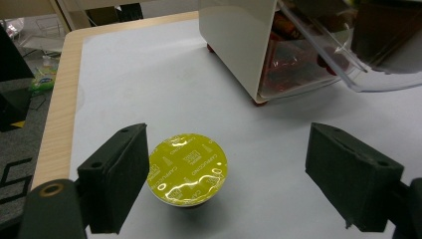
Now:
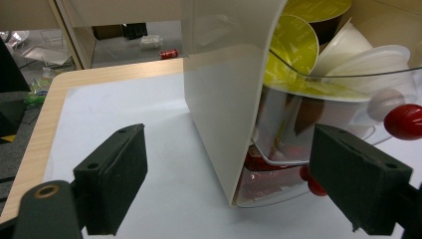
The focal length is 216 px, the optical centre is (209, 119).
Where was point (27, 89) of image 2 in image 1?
[31, 75]
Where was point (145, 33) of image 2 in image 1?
[141, 16]
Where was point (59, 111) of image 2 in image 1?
[77, 57]
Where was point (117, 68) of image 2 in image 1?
[127, 23]
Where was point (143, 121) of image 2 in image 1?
[161, 56]
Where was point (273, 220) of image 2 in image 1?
[294, 116]
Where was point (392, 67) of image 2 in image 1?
out of view
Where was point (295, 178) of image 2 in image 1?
[313, 68]
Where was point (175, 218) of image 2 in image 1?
[204, 119]
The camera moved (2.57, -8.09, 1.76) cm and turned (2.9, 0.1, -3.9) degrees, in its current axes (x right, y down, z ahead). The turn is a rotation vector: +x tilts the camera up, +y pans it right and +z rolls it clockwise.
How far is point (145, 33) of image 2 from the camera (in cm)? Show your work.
In image 1: (141, 16)
Lens distortion: small
With the camera's turn undone = (141, 16) rotated by (-2.9, -0.1, 3.9) degrees = (149, 25)
Parallax in y = 25 - 33 = -8 px, too small to triangulate
Depth by eye ≈ 197.8 cm
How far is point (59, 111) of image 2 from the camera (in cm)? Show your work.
In image 1: (77, 57)
Lens distortion: small
With the camera's turn undone = (77, 57) rotated by (-2.9, -0.1, 3.9) degrees = (82, 60)
Parallax in y = 60 - 111 = -51 px
Pixels from centre = 60 - 119 = -59 px
Depth = (focal length · move down - pixels from centre · move ahead) / parallax = (216 · (-8.09) - (-59) · 1.76) / (-51) = (-1747.44 - (-103.84)) / (-51) = -1643.6 / (-51) = 32.2 cm
